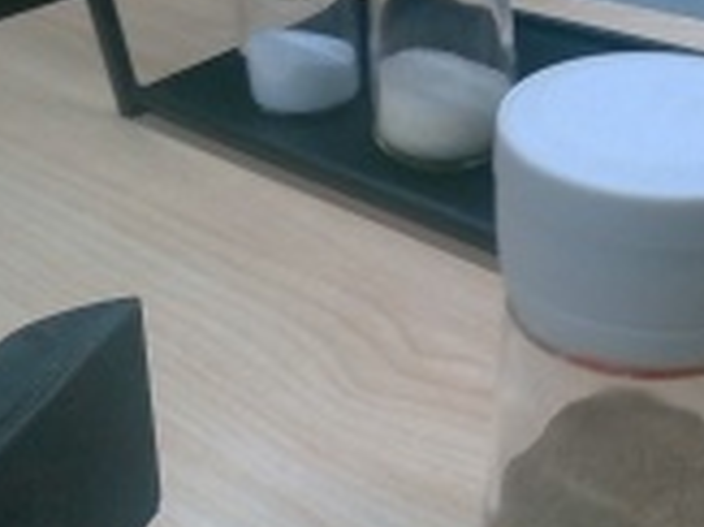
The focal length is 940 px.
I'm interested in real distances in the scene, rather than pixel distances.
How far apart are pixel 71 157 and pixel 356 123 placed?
0.485 ft

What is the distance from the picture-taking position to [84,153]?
501 mm

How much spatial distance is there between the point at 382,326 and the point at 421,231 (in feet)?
0.217

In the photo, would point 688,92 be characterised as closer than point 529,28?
Yes

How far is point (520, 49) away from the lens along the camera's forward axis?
53.7 cm

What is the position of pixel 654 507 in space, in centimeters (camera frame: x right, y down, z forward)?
(6.1, 5.0, 18.4)

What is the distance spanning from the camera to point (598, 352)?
0.545ft

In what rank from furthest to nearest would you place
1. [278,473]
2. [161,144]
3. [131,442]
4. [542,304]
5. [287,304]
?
[161,144] → [287,304] → [278,473] → [542,304] → [131,442]

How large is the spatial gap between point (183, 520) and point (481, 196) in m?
0.187

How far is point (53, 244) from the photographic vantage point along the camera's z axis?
428mm

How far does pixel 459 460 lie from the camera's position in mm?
284

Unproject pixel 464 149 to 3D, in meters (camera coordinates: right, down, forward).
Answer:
(0.050, -0.050, 0.409)

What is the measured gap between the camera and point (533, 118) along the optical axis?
162 mm

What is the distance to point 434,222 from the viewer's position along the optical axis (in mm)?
394

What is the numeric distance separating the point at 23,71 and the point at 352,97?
238 millimetres

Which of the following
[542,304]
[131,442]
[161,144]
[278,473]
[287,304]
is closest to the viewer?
[131,442]

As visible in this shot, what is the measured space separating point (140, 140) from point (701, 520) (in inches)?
15.23

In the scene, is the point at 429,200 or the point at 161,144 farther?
the point at 161,144

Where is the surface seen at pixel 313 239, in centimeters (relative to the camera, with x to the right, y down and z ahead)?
(-1.5, -1.0, 40.6)

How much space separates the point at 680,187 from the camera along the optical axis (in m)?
0.145

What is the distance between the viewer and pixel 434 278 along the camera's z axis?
1.213 feet

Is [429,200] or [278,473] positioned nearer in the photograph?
[278,473]

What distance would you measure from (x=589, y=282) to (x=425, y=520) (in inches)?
5.16
